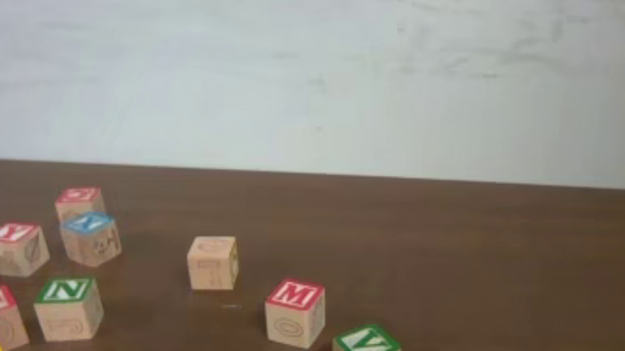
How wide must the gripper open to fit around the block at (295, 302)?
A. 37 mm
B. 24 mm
A

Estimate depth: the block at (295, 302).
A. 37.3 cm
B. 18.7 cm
A

